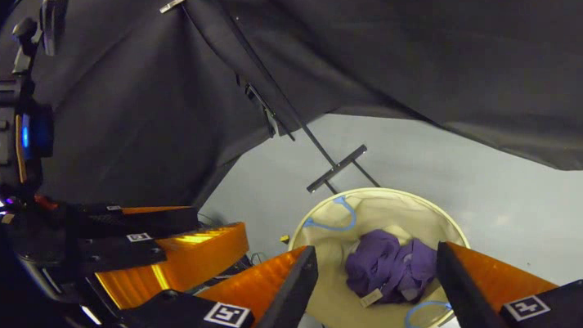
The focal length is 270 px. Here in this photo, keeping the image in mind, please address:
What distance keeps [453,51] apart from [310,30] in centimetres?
41.6

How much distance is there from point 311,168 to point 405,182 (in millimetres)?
418

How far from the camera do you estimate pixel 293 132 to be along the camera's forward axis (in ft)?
4.157

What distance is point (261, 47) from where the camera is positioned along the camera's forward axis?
87.7 centimetres

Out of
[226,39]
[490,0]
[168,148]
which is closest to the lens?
[490,0]

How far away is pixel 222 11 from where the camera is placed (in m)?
0.472

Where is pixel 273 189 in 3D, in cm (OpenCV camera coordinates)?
(-8.7, 13.3, 121.0)

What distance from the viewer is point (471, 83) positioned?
0.524 m

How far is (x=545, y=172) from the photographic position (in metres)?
0.546

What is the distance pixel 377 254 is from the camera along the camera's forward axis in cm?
62.5

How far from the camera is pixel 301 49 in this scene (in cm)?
81.2

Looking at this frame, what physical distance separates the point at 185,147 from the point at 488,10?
4.464 feet

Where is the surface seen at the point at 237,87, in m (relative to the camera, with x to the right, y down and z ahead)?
(-0.259, -0.372, 1.120)

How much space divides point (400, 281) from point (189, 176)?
1.232 m

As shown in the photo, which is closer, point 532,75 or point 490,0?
point 490,0

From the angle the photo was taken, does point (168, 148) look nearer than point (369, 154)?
No

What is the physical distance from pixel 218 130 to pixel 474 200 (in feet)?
3.804

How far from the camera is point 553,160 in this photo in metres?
0.517

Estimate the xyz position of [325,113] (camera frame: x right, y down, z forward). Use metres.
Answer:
(0.143, -0.251, 1.116)

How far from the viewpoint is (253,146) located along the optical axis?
1.401 metres

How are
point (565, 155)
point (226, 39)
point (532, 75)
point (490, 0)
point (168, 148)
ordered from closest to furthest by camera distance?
point (490, 0), point (532, 75), point (565, 155), point (226, 39), point (168, 148)

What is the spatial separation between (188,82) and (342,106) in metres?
0.686

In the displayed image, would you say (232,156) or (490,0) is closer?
(490,0)
